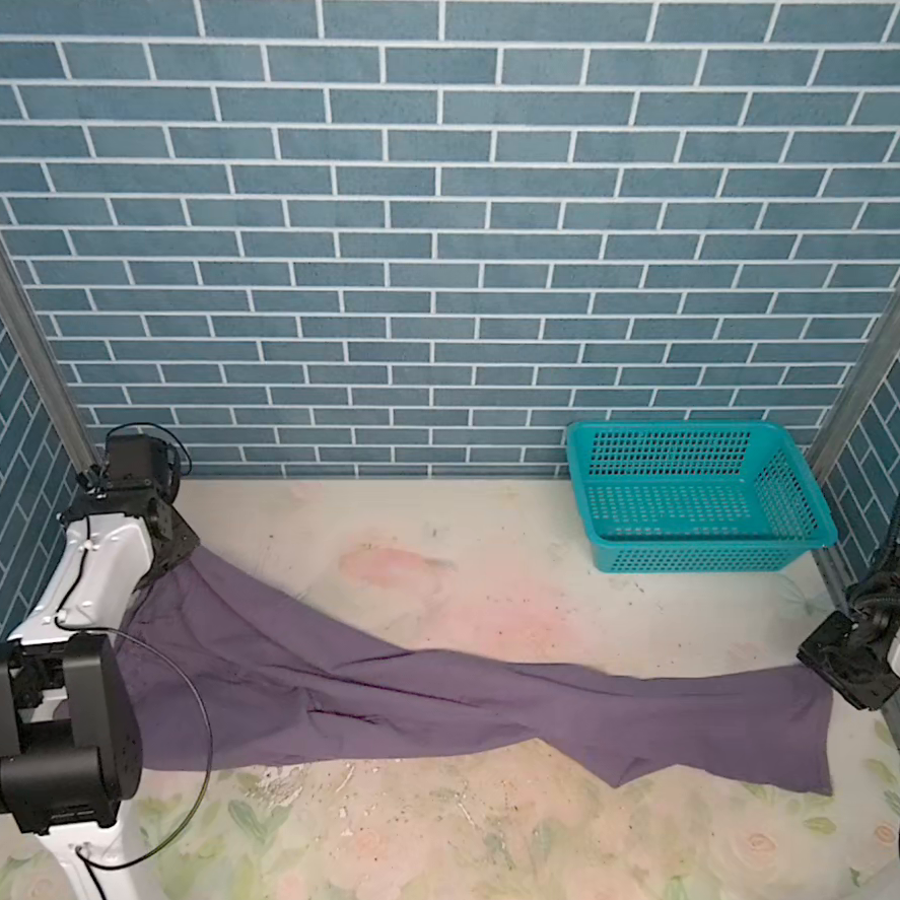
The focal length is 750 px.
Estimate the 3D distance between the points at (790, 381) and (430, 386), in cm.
54.1
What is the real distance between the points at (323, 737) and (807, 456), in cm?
91.1
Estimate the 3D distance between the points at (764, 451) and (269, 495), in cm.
79.8
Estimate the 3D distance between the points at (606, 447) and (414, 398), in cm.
31.7
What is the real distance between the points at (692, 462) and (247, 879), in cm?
89.7
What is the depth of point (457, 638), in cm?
105.6
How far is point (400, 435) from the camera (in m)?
1.198
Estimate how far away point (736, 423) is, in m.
1.178
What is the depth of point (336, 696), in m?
0.942
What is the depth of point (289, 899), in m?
0.828
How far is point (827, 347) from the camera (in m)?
1.077
